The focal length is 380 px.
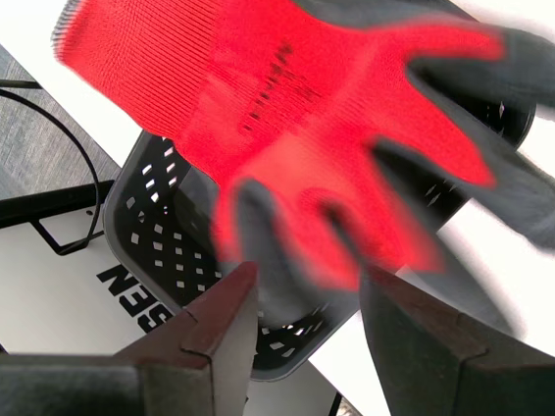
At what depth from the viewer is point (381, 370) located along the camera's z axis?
0.087 m

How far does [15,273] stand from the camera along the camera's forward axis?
39.1 cm

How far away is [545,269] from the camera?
0.222 m

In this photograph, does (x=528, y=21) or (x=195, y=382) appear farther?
(x=528, y=21)

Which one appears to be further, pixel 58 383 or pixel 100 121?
pixel 100 121

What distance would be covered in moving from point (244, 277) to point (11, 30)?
326 mm

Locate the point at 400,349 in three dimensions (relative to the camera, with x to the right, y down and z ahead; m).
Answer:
(0.025, 0.029, 0.078)

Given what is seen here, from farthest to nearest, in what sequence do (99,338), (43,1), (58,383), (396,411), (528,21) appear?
(99,338), (43,1), (528,21), (396,411), (58,383)

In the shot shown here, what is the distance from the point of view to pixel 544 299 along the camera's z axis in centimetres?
22.6

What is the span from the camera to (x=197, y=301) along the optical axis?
7.7 cm

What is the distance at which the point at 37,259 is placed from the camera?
1.367ft

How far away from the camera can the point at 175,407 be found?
0.043 m

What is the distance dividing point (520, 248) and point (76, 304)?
42.0 cm

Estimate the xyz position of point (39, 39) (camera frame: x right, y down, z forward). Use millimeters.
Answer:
(-183, -129, 288)

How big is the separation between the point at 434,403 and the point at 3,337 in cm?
40.8

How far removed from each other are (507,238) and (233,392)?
210 mm

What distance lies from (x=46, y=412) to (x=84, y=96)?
29.8 centimetres

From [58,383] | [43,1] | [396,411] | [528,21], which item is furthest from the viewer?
[43,1]

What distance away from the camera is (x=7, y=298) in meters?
0.370

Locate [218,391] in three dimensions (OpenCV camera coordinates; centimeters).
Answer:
(-1.0, 3.1, 6.3)

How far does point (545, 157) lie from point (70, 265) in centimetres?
46.2

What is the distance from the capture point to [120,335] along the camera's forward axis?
426 millimetres

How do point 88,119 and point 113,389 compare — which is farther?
point 88,119
